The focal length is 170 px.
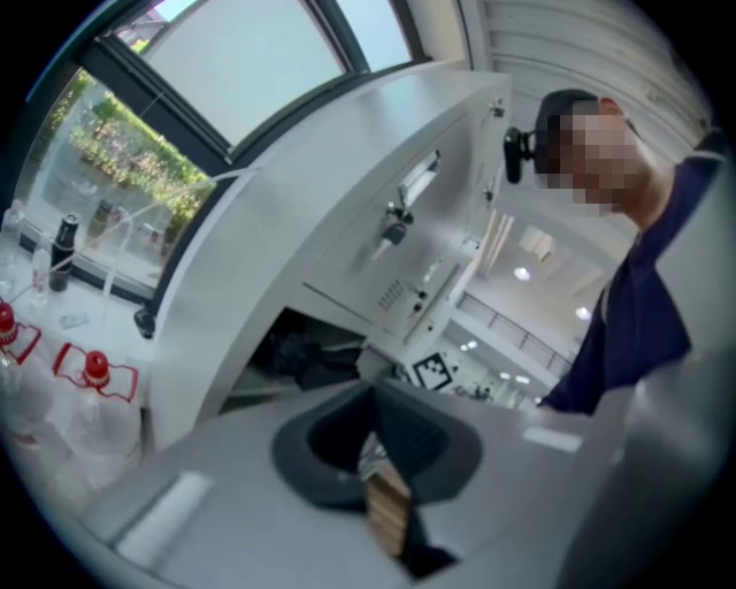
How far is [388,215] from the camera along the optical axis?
21.0 centimetres

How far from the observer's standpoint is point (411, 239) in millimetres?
289

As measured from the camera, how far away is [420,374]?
22.9 cm

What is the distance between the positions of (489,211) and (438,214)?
635 millimetres

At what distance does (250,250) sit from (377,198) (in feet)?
0.53

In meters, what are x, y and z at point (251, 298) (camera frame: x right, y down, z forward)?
(-0.114, 0.004, 0.148)

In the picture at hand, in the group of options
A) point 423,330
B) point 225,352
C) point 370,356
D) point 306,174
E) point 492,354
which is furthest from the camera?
point 492,354

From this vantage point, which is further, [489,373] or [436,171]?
[489,373]

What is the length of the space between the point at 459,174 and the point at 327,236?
323 mm

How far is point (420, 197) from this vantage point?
241mm

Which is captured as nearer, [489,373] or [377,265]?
[377,265]

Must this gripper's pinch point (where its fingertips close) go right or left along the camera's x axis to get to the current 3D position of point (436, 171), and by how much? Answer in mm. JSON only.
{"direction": "right", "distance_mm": 97}

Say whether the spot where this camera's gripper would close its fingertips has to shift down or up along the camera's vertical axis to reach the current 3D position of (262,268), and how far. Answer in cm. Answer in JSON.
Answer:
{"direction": "up", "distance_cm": 7.9}

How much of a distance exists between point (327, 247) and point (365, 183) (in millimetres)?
77

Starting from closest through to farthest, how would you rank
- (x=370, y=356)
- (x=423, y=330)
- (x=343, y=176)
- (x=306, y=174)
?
(x=343, y=176) < (x=306, y=174) < (x=370, y=356) < (x=423, y=330)

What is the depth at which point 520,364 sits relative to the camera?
444.4 cm

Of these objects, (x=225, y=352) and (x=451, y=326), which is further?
(x=451, y=326)

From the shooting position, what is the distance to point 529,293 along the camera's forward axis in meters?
4.54

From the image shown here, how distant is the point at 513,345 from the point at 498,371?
1.18 meters

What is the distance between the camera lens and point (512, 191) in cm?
129.2

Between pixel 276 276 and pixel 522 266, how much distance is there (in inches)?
259.80

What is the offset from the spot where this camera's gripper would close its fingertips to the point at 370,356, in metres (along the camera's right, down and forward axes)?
(-0.006, 0.087, 0.269)

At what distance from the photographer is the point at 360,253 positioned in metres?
0.21

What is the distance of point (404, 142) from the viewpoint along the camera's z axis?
0.523 ft

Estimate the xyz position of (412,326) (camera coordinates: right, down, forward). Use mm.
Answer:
(158, 120, 632)

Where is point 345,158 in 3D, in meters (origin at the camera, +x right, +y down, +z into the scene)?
(-0.030, -0.169, 0.182)

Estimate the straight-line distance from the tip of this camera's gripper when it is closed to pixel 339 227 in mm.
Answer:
140
